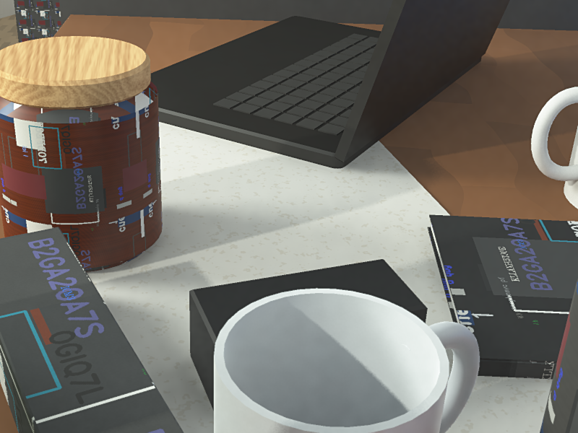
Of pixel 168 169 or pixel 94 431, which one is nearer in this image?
pixel 94 431

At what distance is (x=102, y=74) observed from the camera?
0.408m

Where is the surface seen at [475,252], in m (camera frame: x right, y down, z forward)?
(0.107, 0.021, 0.467)

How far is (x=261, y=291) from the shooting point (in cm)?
36.8

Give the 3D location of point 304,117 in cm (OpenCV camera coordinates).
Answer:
(1.2, -7.7, 63.8)

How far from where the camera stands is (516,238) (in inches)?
19.06

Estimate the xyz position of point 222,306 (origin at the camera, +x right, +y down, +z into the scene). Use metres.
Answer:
(-0.029, 0.039, 0.356)

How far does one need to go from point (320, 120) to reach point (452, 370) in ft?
1.135

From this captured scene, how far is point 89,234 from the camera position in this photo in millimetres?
433

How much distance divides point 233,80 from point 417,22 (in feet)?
0.680

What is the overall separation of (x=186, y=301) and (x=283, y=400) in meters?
0.129

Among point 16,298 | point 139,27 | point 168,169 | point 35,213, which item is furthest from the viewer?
point 139,27

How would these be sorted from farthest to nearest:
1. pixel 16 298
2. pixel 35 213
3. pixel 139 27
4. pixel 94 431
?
1. pixel 139 27
2. pixel 35 213
3. pixel 16 298
4. pixel 94 431

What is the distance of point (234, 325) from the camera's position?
274 millimetres

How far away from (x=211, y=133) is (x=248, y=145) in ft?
0.109

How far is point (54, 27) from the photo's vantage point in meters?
2.438

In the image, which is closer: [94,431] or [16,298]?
[94,431]

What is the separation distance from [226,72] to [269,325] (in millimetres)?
471

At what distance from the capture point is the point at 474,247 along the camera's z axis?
0.473 m

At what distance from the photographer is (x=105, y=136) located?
0.412 metres

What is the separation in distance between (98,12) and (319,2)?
25.4 cm

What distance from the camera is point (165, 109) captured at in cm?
64.2
